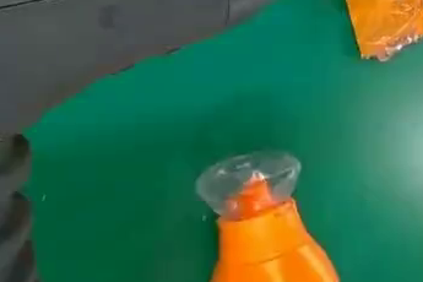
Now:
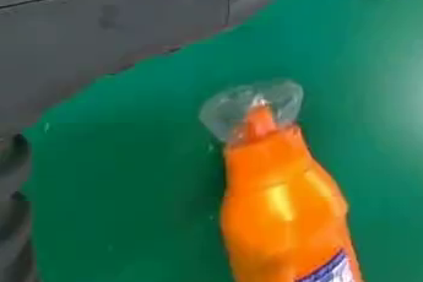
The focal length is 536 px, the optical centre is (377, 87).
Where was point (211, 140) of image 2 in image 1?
[206, 211]
